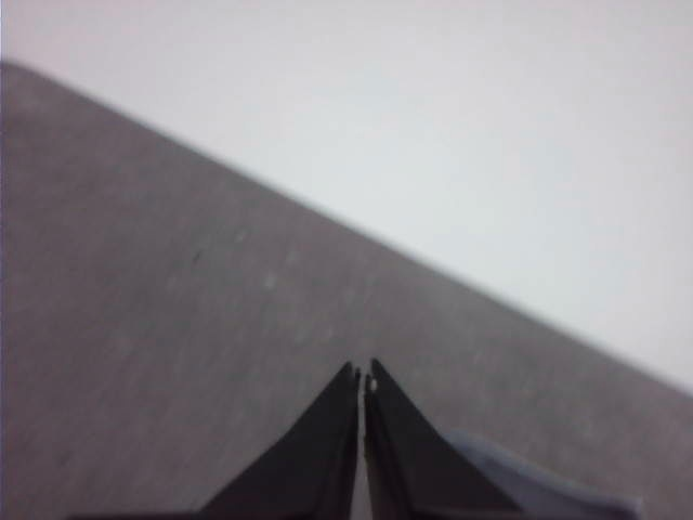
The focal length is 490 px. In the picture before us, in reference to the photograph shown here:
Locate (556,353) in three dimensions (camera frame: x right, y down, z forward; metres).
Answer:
(0.311, 0.150, 0.785)

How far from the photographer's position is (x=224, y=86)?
2.208 ft

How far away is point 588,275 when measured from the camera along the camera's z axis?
807 mm

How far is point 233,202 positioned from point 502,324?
1.469 feet

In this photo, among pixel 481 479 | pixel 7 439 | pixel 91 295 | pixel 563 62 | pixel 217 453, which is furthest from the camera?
pixel 563 62

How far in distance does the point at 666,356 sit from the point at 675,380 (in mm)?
64

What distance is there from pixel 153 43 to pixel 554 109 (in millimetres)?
545

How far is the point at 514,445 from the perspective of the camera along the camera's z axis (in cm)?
51.0

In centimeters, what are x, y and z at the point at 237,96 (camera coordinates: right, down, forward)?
(-16.9, -22.3, 67.9)

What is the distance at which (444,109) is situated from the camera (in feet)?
2.25

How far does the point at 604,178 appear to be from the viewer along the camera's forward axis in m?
0.73

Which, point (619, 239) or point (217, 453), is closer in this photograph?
point (217, 453)

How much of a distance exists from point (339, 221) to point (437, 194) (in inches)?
6.22

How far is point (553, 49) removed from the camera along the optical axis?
2.110 ft

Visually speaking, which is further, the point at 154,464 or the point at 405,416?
the point at 154,464

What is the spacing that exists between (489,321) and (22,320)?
0.60 meters

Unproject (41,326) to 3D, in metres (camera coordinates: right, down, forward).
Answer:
(-0.214, 0.045, 0.332)

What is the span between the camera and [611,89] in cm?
66.6

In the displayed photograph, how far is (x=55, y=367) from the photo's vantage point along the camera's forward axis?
0.31 m

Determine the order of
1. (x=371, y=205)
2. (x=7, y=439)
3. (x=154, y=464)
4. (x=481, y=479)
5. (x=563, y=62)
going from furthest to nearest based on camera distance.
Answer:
(x=371, y=205) > (x=563, y=62) > (x=154, y=464) > (x=7, y=439) > (x=481, y=479)

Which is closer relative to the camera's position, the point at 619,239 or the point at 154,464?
the point at 154,464

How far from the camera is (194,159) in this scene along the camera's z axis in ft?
2.24

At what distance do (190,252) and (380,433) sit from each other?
438 millimetres
